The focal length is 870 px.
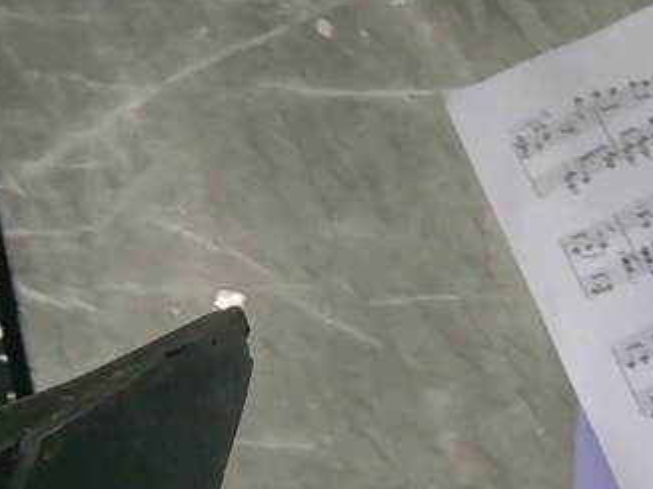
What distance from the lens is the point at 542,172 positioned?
0.297 meters

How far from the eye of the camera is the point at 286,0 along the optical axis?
1.109 ft

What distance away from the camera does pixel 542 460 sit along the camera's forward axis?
0.278 meters

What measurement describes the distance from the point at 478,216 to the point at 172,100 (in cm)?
12.3

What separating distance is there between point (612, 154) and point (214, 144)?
0.473 ft

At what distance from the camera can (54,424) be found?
10.3 cm

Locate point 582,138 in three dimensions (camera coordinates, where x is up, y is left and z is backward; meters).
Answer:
(0.038, -0.090, -0.296)

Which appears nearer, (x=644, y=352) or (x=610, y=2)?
(x=644, y=352)

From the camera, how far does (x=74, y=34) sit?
35.8 centimetres

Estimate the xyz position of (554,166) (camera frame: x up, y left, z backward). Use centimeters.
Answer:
(2.7, -8.0, -29.6)

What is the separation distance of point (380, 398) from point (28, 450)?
0.682 feet

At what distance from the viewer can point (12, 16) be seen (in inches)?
14.42

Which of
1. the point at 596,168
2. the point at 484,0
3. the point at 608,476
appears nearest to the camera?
the point at 608,476

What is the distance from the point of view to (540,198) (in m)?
0.295

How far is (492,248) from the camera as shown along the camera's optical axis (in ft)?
0.973

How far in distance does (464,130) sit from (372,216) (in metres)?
0.045

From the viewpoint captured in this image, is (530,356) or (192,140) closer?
(530,356)

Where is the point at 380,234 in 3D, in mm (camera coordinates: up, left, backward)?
(4, -20, -309)

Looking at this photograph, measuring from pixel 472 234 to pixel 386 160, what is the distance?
4.2cm

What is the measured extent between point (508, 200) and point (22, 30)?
19.9 centimetres

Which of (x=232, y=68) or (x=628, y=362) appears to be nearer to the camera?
(x=628, y=362)

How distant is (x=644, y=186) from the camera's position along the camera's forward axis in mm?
285

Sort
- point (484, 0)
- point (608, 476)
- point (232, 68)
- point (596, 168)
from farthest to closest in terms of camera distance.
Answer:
point (232, 68)
point (484, 0)
point (596, 168)
point (608, 476)
